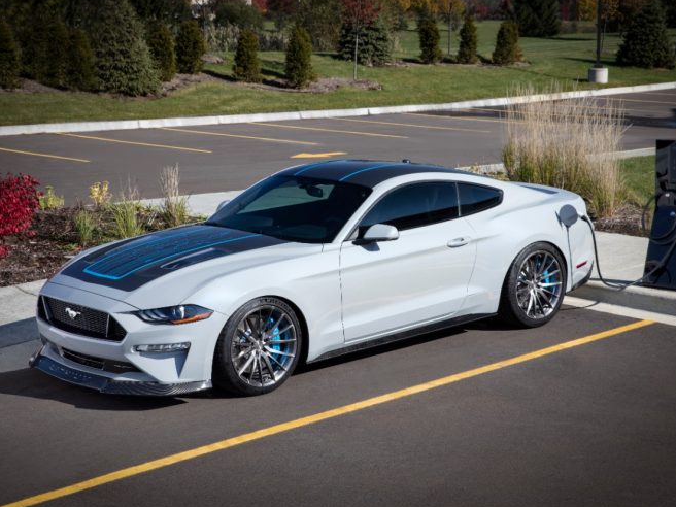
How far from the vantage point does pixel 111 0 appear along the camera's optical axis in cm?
3034

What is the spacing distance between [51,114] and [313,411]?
2210 centimetres

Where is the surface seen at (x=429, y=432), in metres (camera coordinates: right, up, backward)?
(0.57, -1.13, -6.46)

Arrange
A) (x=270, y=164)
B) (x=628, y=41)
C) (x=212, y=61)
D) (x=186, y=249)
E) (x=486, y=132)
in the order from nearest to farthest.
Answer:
(x=186, y=249) < (x=270, y=164) < (x=486, y=132) < (x=212, y=61) < (x=628, y=41)

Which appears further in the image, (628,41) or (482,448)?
(628,41)

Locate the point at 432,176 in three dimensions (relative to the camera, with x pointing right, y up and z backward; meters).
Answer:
(0.77, 0.63, -8.37)

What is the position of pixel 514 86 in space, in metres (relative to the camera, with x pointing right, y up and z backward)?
(6.40, 6.06, -37.06)

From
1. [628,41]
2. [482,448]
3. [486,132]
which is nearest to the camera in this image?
[482,448]

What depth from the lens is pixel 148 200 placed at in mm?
14693

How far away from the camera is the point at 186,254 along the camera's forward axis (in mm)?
7409

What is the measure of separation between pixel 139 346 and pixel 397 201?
2435mm

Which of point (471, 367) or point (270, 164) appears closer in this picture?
point (471, 367)

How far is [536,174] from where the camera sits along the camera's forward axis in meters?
13.9

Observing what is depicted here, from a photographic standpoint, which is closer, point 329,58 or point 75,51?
point 75,51

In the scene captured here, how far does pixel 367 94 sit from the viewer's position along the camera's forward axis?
33.9 meters

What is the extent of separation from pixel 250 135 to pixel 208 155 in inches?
156

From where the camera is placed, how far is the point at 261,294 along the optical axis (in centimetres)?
704

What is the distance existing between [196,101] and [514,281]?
23.3 m

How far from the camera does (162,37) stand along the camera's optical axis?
3254 cm

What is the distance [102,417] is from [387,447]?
1968mm

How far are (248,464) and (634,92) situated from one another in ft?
120

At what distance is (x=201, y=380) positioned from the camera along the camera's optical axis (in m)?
6.85

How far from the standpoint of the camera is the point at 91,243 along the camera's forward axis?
38.4 feet
